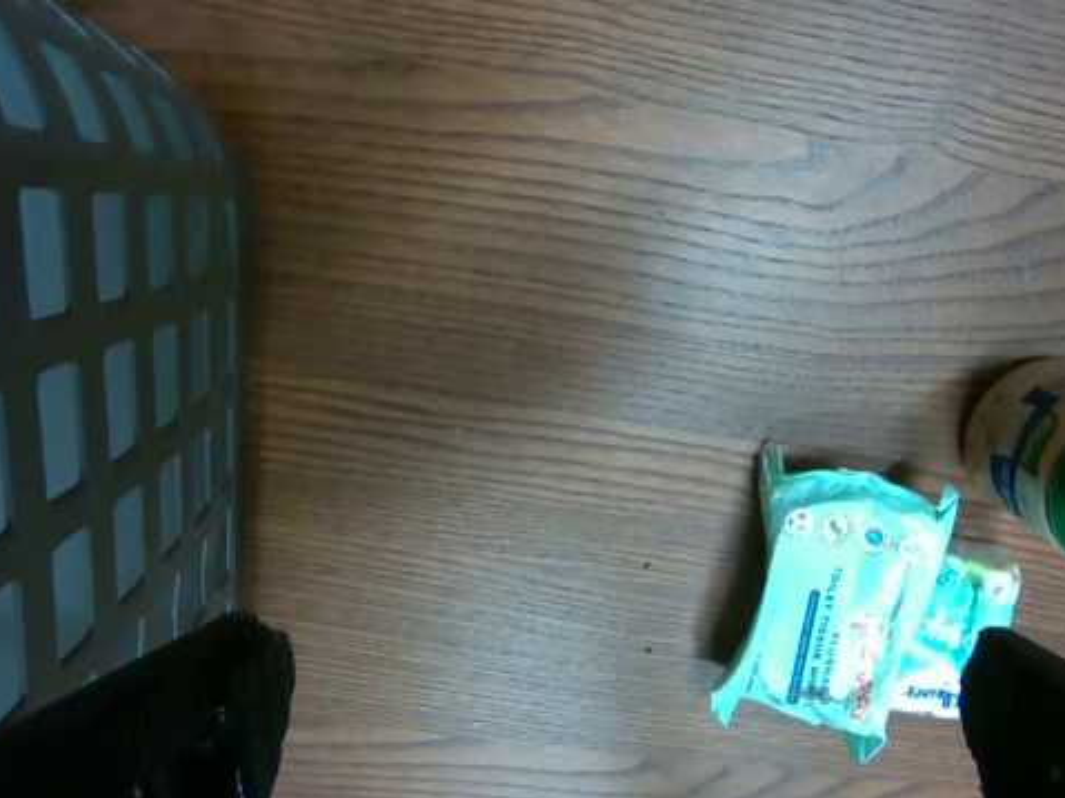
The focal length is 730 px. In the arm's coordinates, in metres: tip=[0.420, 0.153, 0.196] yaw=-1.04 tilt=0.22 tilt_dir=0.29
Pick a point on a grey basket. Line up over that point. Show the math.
Grey basket: at (74, 203)
Spot straight below the gripper: (588, 367)
Offset right in the image: about -0.102 m
Offset up in the image: about 0.059 m
Image right, in the arm's axes = (cos(yaw), sin(yaw)) = (cos(-1.04), sin(-1.04)) = (0.506, -0.862)
Image up, in the arm's axes = (-sin(yaw), cos(yaw)) = (0.862, 0.506)
Move = offset right * image right + offset up * image up = -0.102 * (0.506, -0.862) + 0.059 * (0.862, 0.506) = (-0.001, 0.118) m
Target = tip + move = (0.420, 0.153) + (-0.001, 0.118) = (0.419, 0.271) m
Length of the move = sqrt((-0.001)^2 + 0.118^2) = 0.118 m
Lined up to begin with (within 0.02 m)? 0.118 >= 0.02, so no
